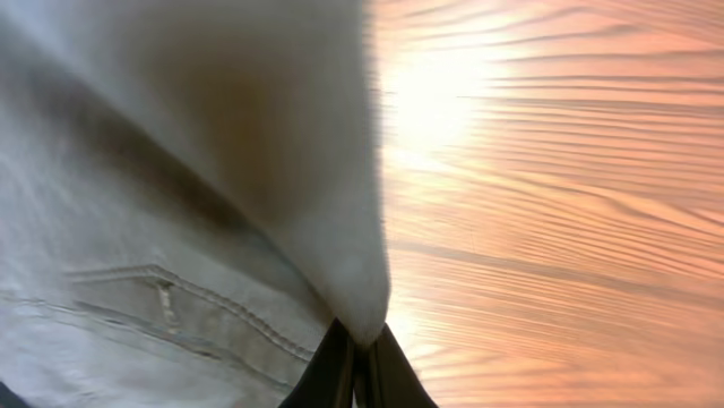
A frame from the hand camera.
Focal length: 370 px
Which is further into the scene, the point at <140, 373> or the point at <673, 48>?
The point at <140, 373>, I'd say.
Which is further into the scene, the point at <204, 24> or the point at <166, 336>?
The point at <166, 336>, I'd say.
The point at <669, 304> — depth?
31.6 cm or so.
What's the length of the vector from the point at <673, 48> to the point at <204, 24>?
32.1 cm or so.
Camera-to-point at <696, 154> range?
27.8 cm.
How far from the camera would you say the point at <588, 177> is?
I'd estimate 28.0 cm.
